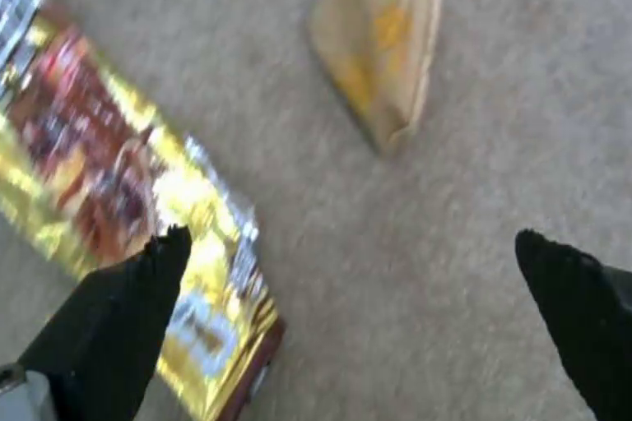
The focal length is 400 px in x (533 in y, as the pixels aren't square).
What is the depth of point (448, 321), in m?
0.22
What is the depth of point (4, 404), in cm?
6.4
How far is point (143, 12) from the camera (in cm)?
21.4
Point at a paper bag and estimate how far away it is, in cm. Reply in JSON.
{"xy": [380, 36], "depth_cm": 19.1}
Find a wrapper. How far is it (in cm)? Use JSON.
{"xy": [84, 142], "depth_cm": 18.1}
